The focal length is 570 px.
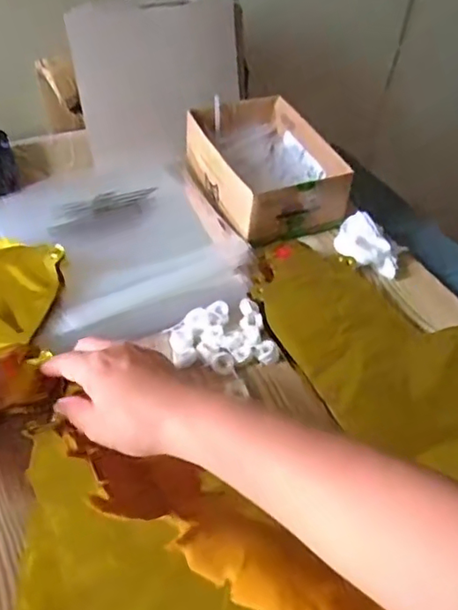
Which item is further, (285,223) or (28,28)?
(28,28)

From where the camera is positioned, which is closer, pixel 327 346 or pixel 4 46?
pixel 327 346

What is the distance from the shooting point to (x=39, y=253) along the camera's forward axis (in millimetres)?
541

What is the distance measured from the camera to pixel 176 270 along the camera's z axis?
566 mm

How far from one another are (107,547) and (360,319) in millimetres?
288

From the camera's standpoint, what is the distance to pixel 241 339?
0.513 metres

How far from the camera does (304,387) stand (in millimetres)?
481

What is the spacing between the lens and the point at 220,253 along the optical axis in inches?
23.02

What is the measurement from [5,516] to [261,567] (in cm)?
18.2

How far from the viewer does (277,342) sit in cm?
51.3

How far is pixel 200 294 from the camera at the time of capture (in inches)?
21.49

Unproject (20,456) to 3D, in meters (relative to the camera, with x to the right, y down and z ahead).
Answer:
(-0.157, 0.114, 0.425)

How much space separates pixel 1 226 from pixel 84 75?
219 mm

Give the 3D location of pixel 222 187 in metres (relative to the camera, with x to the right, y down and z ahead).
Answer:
(-0.007, -0.128, 0.628)

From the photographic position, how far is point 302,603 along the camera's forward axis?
0.364 meters

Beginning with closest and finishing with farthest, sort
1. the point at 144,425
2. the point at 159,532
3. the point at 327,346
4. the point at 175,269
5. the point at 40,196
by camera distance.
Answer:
the point at 144,425 → the point at 159,532 → the point at 327,346 → the point at 175,269 → the point at 40,196

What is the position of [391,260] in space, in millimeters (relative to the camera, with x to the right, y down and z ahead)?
(171, -47, 600)

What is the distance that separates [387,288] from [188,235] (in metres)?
0.215

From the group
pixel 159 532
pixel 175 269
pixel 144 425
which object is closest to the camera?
pixel 144 425

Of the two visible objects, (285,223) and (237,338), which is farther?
(285,223)

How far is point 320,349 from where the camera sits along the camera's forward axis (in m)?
0.507

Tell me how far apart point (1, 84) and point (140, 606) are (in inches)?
24.50

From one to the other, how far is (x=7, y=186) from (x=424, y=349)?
19.27 inches
